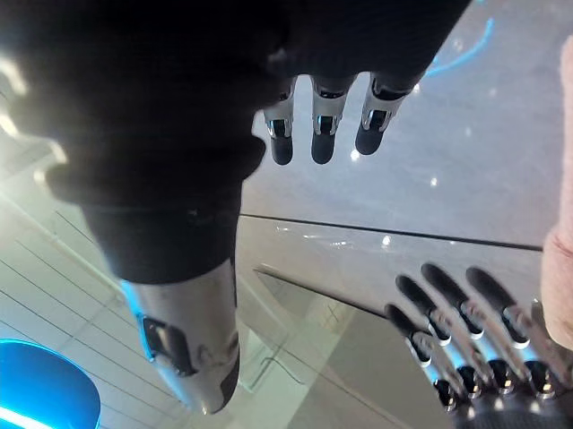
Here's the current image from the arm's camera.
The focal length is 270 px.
From the lens, the point at (x=190, y=305) is about seven centimetres away.
From the lens, the point at (x=432, y=18) is about six centimetres away.
From the lens, the point at (x=112, y=70) is about four centimetres away.
From the lens, the point at (x=389, y=84) is about nine centimetres away.
From the lens, the point at (x=217, y=282) is about seven centimetres away.
From the lens, the point at (x=180, y=199) is about five centimetres away.
The point at (x=551, y=27) has a depth from the camera of fifteen centimetres.
